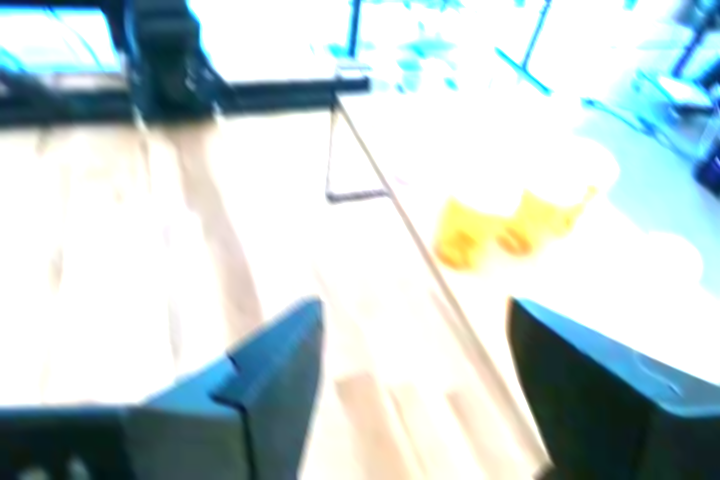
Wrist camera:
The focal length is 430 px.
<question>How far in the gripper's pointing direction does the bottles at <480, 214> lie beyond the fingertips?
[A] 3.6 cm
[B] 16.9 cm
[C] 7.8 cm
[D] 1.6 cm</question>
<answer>[B] 16.9 cm</answer>
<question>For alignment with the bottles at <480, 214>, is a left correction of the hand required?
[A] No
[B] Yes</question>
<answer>[A] No</answer>
